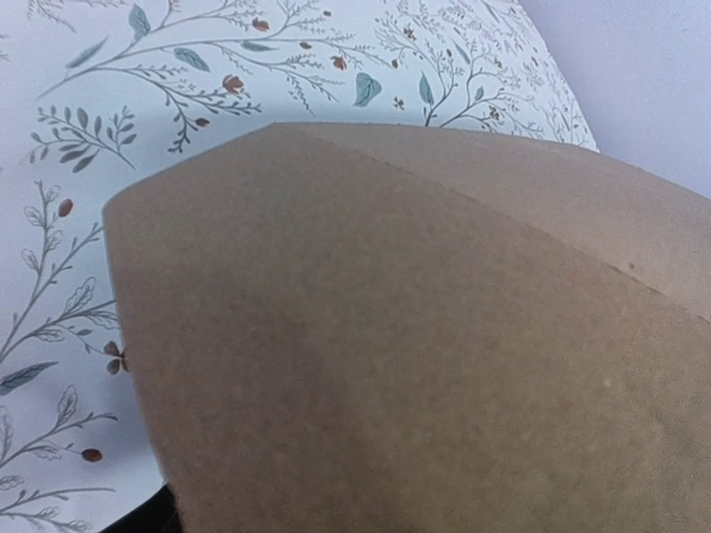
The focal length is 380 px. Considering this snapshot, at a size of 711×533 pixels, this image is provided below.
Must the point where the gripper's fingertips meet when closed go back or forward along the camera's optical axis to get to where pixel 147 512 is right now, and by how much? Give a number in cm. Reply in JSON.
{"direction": "back", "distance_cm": 3.8}

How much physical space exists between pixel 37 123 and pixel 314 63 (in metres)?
0.16

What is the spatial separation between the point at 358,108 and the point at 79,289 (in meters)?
0.18

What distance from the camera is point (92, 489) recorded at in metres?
0.11

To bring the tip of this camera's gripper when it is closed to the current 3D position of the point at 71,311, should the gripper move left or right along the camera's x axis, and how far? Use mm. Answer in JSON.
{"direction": "left", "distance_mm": 109}

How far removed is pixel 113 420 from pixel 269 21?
0.23m

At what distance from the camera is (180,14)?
167 mm

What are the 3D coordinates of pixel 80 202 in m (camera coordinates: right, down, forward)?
(-0.112, -0.024, 0.127)

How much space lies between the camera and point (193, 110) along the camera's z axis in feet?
0.54

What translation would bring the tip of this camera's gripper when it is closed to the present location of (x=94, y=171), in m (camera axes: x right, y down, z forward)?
(-0.110, -0.091, 0.040)

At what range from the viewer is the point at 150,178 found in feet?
0.48

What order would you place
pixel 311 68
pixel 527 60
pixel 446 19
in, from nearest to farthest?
1. pixel 311 68
2. pixel 446 19
3. pixel 527 60

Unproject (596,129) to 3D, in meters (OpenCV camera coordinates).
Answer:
(0.403, -0.217, 0.511)

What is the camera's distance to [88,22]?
0.448 ft

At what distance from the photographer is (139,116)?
0.15 metres

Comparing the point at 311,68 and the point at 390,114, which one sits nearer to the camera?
the point at 311,68

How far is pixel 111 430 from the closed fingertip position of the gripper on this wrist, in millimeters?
98

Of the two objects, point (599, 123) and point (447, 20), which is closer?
point (447, 20)

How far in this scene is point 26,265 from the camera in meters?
0.11

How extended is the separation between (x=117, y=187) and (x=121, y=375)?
0.08 meters

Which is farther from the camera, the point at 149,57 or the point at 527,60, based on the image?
the point at 527,60

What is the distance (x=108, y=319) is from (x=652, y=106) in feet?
2.31

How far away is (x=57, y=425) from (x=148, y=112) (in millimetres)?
141

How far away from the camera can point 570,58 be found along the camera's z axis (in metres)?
0.50

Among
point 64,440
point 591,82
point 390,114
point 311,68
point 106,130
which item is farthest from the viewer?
point 591,82

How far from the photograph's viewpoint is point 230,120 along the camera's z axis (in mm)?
173

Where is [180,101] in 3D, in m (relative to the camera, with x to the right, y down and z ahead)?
(-0.083, -0.077, 0.160)
